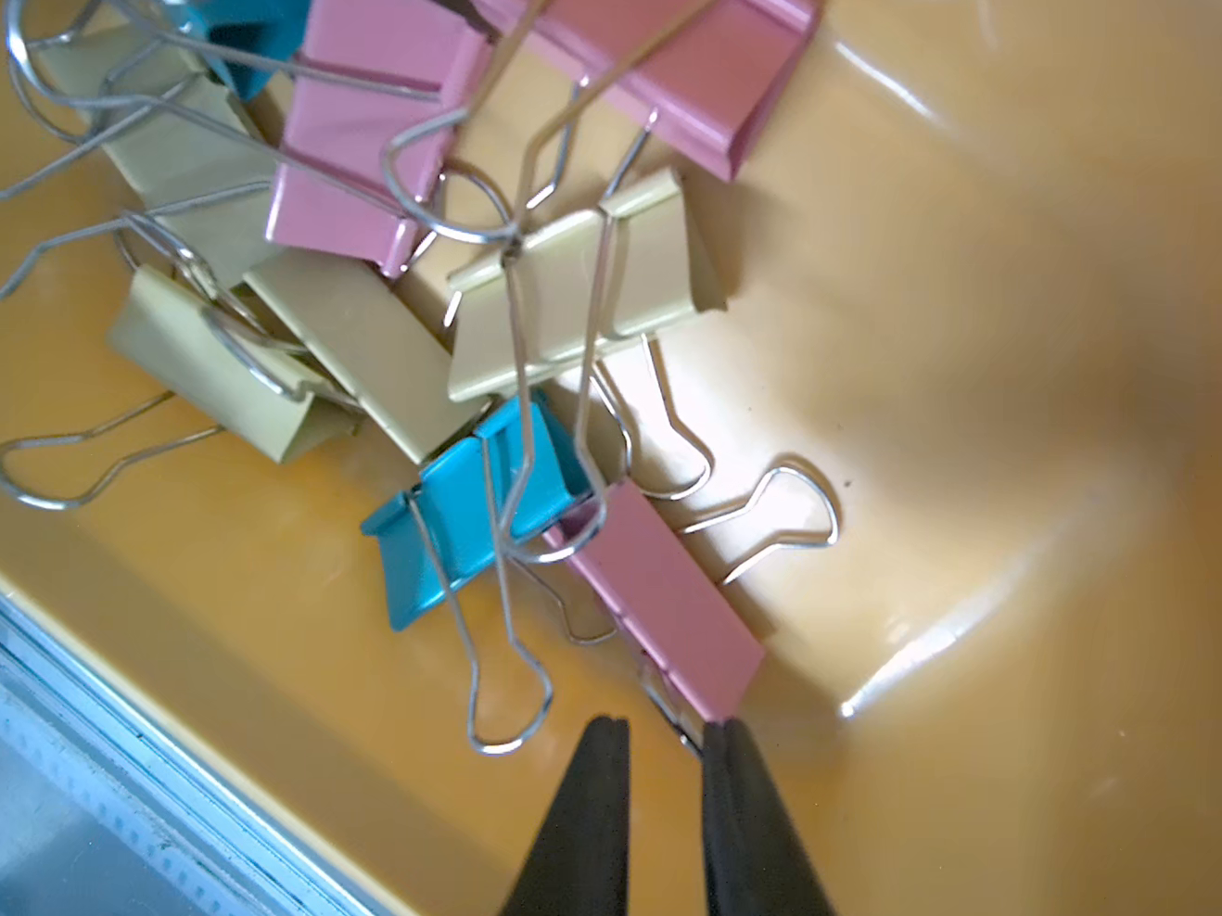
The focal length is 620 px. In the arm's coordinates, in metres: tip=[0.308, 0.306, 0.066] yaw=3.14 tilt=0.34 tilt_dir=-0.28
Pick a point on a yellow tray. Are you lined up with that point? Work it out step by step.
Yellow tray: pixel (1111, 235)
Spot straight below the gripper: (715, 581)
Error right in the image ≈ 0.057 m
Error up in the image ≈ 0.070 m
Image right, in the arm's axes = (cos(yaw), sin(yaw)) = (cos(3.14), sin(3.14)) = (-1.000, 0.002)
Image up, in the arm's axes = (-sin(yaw), cos(yaw)) = (-0.002, -1.000)
Move = error right * image right + error up * image up = 0.057 * (-1.000, 0.002) + 0.070 * (-0.002, -1.000) = (-0.057, -0.070) m
Target = tip + move = (0.308, 0.306) + (-0.057, -0.070) = (0.251, 0.236) m
Length of the move = sqrt((-0.057)^2 + (-0.070)^2) = 0.090 m
Lined up (within 0.02 m)? 0.090 >= 0.02, so no
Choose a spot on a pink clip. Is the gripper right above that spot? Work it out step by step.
Pink clip: pixel (382, 31)
Spot straight below the gripper: (715, 581)
Error right in the image ≈ -0.061 m
Error up in the image ≈ 0.099 m
Image right, in the arm's axes = (cos(yaw), sin(yaw)) = (cos(3.14), sin(3.14)) = (-1.000, 0.002)
Image up, in the arm's axes = (-sin(yaw), cos(yaw)) = (-0.002, -1.000)
Move = error right * image right + error up * image up = -0.061 * (-1.000, 0.002) + 0.099 * (-0.002, -1.000) = (0.061, -0.099) m
Target = tip + move = (0.308, 0.306) + (0.061, -0.099) = (0.369, 0.207) m
Length of the move = sqrt(0.061^2 + (-0.099)^2) = 0.116 m
Lined up (within 0.02 m)? 0.116 >= 0.02, so no
